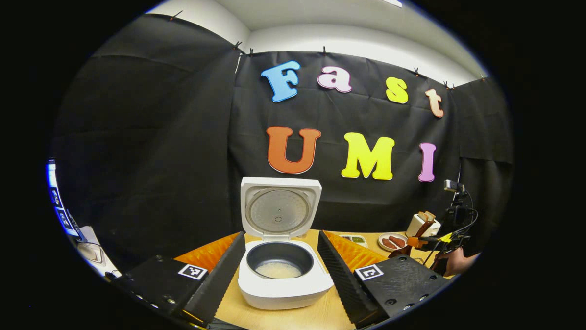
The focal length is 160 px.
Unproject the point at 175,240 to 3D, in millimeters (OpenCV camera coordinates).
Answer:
(-654, 479, 587)

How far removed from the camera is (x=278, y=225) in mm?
492

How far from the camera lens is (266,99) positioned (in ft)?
3.152

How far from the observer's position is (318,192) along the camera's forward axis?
0.463 m

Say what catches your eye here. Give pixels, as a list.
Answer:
- wooden table (288, 321)
- rice cooker (284, 279)

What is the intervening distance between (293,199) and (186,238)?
0.739m

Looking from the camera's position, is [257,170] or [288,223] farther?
[257,170]

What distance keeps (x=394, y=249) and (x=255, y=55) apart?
1.726 metres

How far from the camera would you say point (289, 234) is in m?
0.502

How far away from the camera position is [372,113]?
0.859 metres

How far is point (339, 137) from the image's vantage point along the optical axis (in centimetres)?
90.8

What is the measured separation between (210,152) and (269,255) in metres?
0.700

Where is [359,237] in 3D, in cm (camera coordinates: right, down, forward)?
(37.0, 45.2, 72.0)

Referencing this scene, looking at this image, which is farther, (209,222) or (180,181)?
(209,222)

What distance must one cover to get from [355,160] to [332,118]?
325mm

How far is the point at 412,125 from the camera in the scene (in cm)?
77.8

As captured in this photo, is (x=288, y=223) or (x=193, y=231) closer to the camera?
(x=288, y=223)

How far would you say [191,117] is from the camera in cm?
68.1
